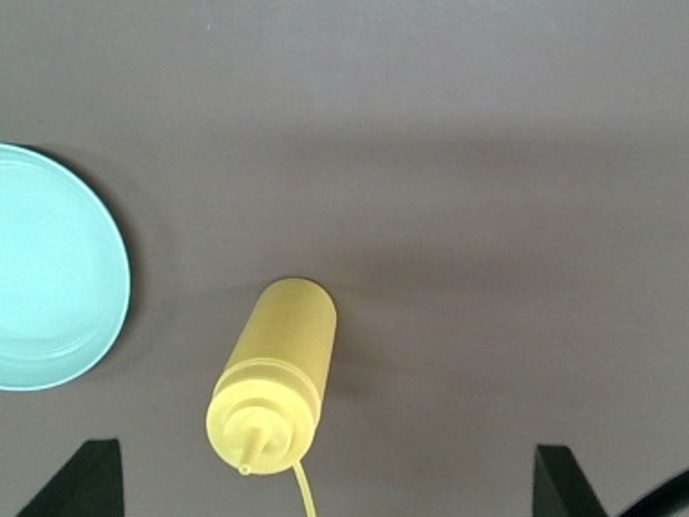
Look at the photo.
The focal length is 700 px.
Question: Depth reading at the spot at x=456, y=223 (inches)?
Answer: Seen from the camera, the spot at x=456, y=223 lies at a depth of 20.6 inches.

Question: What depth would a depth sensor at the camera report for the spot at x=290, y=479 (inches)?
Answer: The camera is separated from the spot at x=290, y=479 by 24.0 inches.

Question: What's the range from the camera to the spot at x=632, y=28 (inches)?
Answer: The depth of the spot at x=632, y=28 is 18.4 inches.

